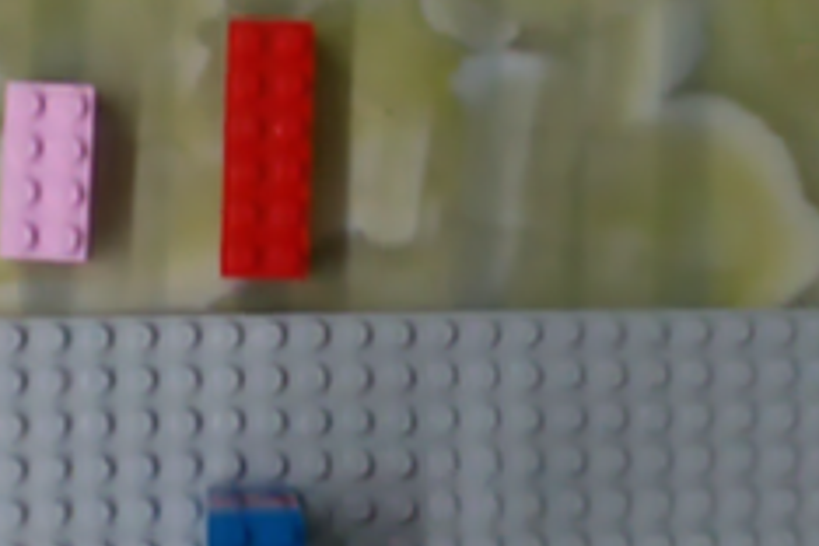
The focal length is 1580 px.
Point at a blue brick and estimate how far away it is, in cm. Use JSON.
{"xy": [253, 530], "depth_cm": 26.4}
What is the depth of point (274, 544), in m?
0.26
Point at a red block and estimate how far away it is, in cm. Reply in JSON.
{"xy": [267, 43], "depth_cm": 28.2}
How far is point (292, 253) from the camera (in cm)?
28.0
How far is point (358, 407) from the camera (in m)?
0.29
